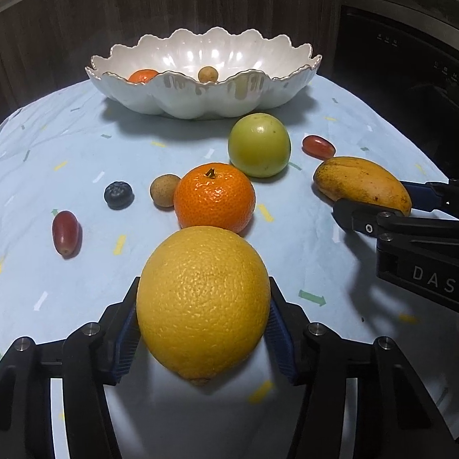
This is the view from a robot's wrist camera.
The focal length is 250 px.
Does dragging the blueberry leftward take it away from the middle of the image?
Yes.
To touch the green apple and then the blueberry, should the gripper travel to the left or right?
Left.
If you rotated this photo by 180 degrees, would the blueberry be the lower of the two, compared with the longan?
No.
